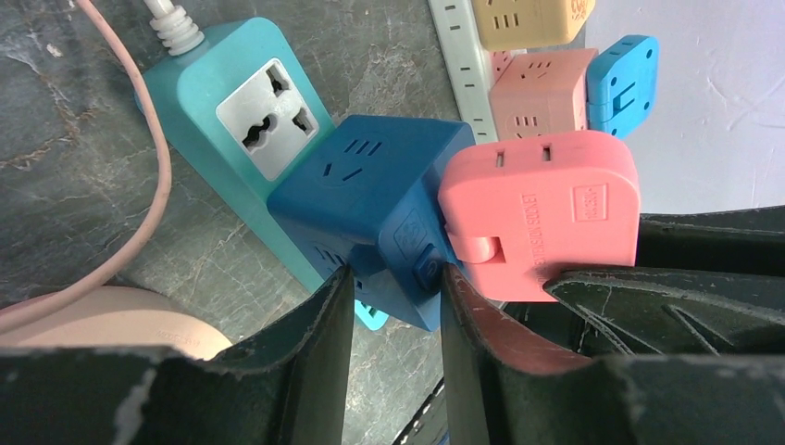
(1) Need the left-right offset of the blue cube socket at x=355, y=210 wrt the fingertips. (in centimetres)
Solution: left: 1.1 centimetres
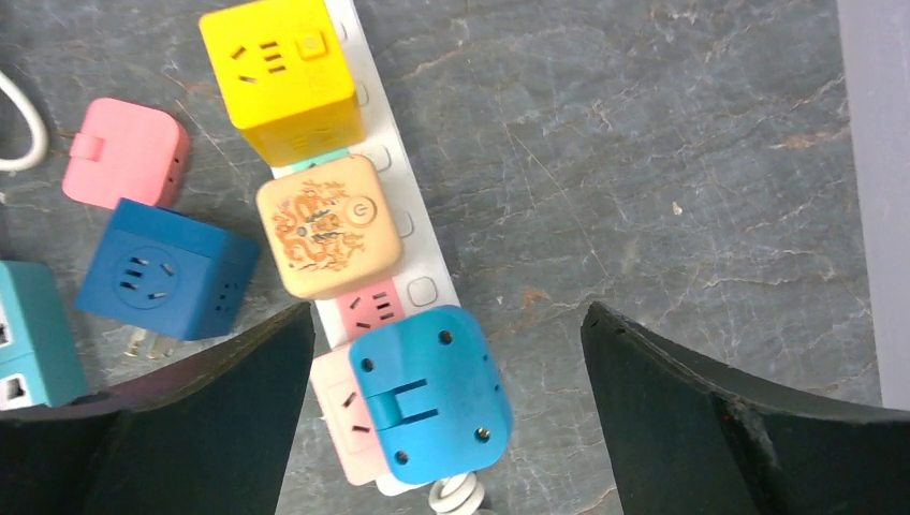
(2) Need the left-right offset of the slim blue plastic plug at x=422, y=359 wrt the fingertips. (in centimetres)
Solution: left: 1.0 centimetres
